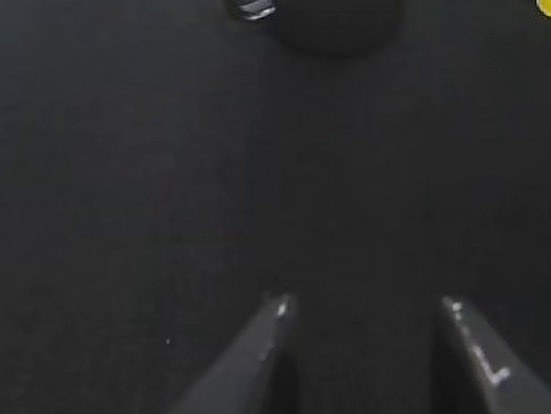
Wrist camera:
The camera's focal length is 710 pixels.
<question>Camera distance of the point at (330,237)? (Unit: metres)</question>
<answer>Looks like 0.347 metres.</answer>
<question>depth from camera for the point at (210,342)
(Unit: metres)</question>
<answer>0.318 metres from the camera.</answer>
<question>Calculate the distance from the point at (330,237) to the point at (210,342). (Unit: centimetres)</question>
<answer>approx 7.5 centimetres</answer>
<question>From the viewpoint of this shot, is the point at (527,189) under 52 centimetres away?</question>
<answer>yep</answer>
